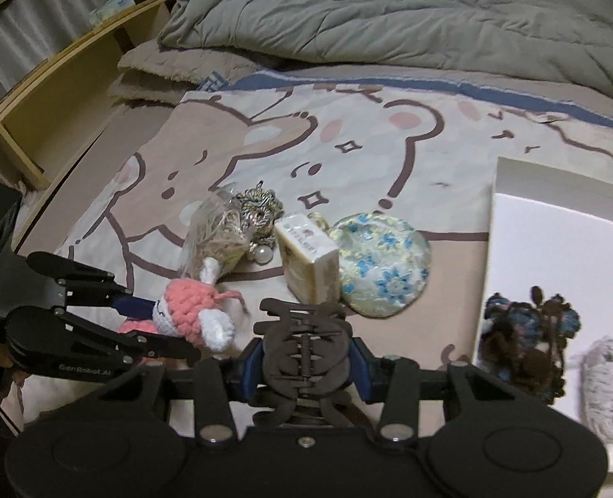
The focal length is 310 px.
Question: Depth reading at the point at x=360, y=29? Use centimeters.
Answer: about 53.6 cm

Question: Depth reading at the flowered pouch at x=381, y=263? Use centimeters.
Answer: about 24.8 cm

Question: Depth reading at the point at x=335, y=250? Use centimeters.
Answer: about 21.4 cm

Question: Depth reading at the open white box lid at x=551, y=238? Use centimeters.
Answer: about 23.9 cm

